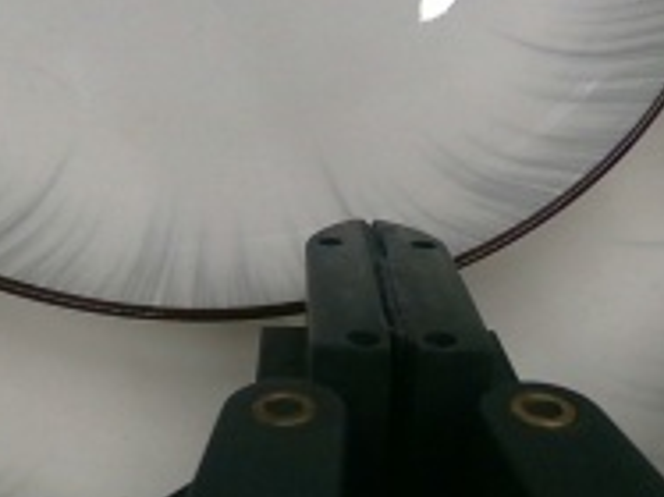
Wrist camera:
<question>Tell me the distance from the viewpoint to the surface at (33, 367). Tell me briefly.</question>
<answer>Around 135 millimeters.</answer>
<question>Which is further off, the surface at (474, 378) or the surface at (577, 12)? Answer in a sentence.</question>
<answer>That would be the surface at (577, 12).</answer>
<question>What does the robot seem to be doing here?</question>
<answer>Gripping or reaching for a round object's rim</answer>
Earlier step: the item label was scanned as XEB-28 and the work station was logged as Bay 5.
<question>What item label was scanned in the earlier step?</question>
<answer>The scanned item label was XEB-28.</answer>
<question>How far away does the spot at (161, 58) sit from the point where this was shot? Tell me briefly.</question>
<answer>Estimated at 165 millimeters.</answer>
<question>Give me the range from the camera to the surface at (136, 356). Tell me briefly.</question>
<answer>Looks like 130 millimeters.</answer>
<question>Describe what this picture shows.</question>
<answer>A dark two-fingered gripper with its fingers together is at the dark rim of a large, round, pale object with grey streaks around its edge, against a pale background.</answer>
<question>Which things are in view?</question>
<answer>A dark gripper and a large pale round object with a dark rim</answer>
